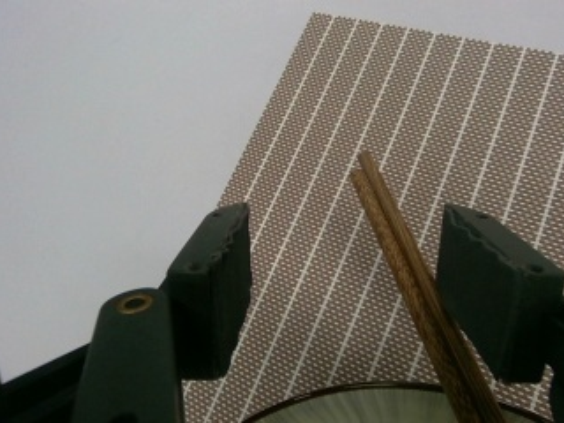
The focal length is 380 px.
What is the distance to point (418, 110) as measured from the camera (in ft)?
0.526

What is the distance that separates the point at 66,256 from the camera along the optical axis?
193mm

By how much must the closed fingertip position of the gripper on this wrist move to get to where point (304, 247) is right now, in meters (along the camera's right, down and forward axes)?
(-0.008, 0.009, 0.046)

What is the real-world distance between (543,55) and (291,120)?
0.111 metres

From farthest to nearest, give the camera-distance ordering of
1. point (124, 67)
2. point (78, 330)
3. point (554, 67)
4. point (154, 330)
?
1. point (124, 67)
2. point (78, 330)
3. point (554, 67)
4. point (154, 330)

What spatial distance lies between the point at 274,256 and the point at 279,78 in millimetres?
88

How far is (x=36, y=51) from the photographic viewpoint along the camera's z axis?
250mm

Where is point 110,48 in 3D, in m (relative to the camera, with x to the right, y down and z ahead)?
(-0.100, -0.096, 0.231)

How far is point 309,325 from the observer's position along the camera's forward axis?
0.147 meters

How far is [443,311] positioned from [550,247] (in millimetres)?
67

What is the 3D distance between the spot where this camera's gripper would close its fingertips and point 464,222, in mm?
36

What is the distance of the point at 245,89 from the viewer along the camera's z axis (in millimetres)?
192

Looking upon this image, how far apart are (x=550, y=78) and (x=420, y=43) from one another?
5.6 cm

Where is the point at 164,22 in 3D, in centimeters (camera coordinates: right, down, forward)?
(-6.7, -10.9, 22.4)

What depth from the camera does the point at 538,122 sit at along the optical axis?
143 millimetres

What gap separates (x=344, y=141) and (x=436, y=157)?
0.039 m

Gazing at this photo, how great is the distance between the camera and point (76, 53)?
238mm

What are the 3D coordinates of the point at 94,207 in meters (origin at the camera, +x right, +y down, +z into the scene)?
(-0.093, -0.002, 0.197)

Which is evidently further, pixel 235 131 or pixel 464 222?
pixel 235 131

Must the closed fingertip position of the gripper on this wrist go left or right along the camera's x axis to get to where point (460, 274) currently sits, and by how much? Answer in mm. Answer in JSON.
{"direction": "right", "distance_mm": 23}

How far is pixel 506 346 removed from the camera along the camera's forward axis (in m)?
0.068

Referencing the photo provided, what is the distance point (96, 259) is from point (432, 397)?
6.26 inches

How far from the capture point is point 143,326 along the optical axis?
2.48 inches

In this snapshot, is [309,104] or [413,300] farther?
[309,104]

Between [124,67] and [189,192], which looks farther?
[124,67]

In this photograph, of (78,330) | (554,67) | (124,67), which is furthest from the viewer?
(124,67)

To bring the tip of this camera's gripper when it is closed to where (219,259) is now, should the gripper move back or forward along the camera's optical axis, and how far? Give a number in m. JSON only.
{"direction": "back", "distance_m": 0.035}
